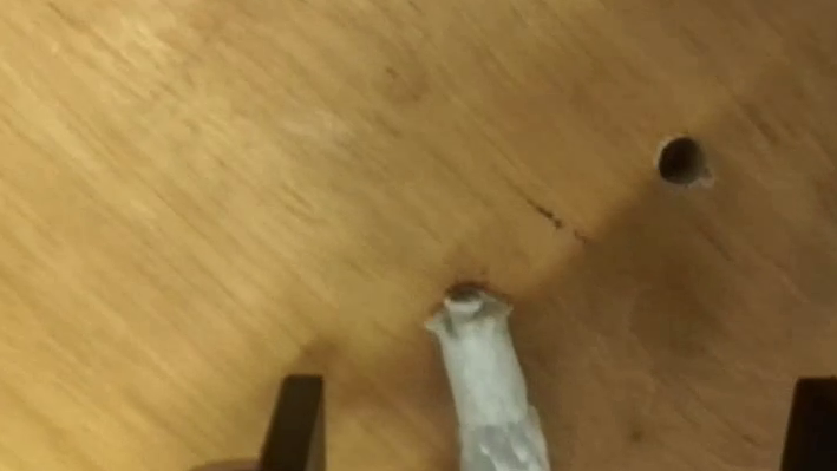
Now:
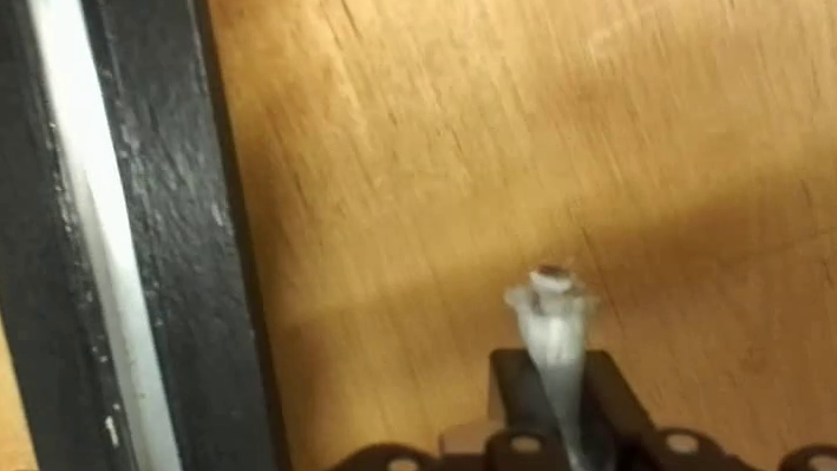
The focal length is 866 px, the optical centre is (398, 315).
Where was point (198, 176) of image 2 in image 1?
out of view
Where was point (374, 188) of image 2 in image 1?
out of view
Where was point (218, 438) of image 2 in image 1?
out of view
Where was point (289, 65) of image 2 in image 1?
out of view
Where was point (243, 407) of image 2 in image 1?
out of view
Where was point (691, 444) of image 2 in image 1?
on the gripper
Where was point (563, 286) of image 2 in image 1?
moved
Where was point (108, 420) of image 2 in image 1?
out of view
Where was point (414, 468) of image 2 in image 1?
on the gripper
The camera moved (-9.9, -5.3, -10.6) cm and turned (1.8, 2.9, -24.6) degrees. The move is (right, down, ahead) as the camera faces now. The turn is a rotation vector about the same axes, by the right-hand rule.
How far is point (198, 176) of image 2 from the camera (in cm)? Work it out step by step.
In image 1: out of view, so can't triangulate
Depth by eye ≈ 21.3 cm
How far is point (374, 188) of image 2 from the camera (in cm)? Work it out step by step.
In image 1: out of view, so can't triangulate
Depth by eye ≈ 26.8 cm
